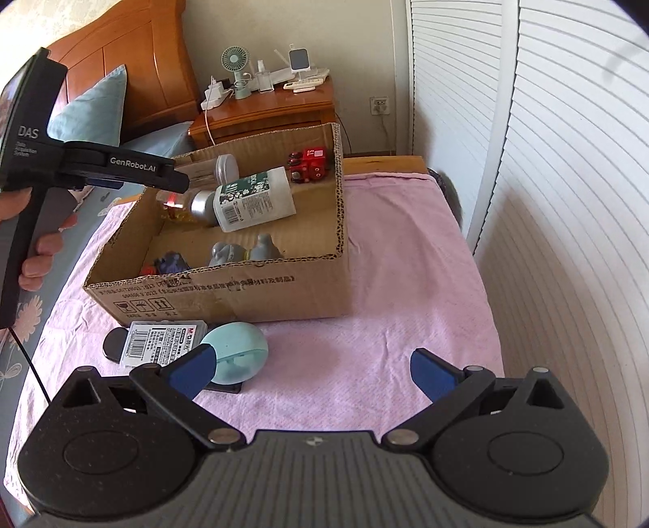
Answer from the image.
From this vantage point, how far off is pixel [295, 332]? I need it in cm. 26.2 cm
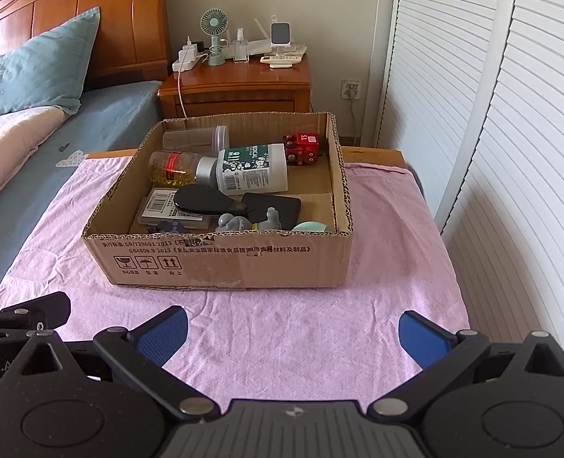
From this vantage point, how far off is pixel [419, 60]? I need it in cm. 86.9 cm
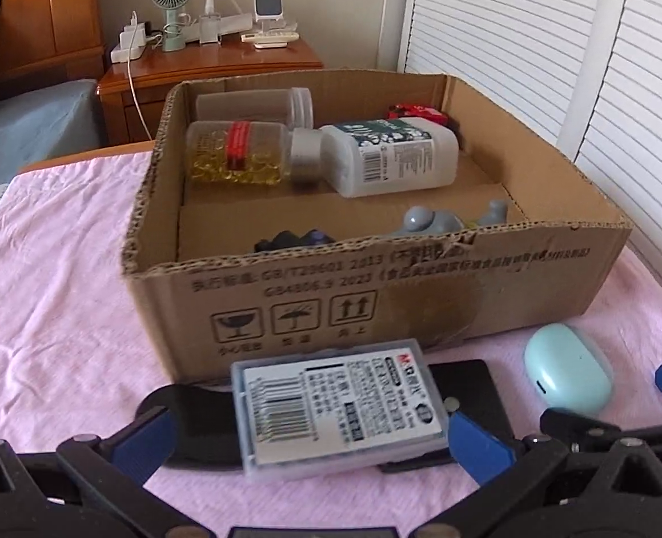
From this vantage point, how far off is pixel [323, 470]? I need it in cm. 15.4 cm
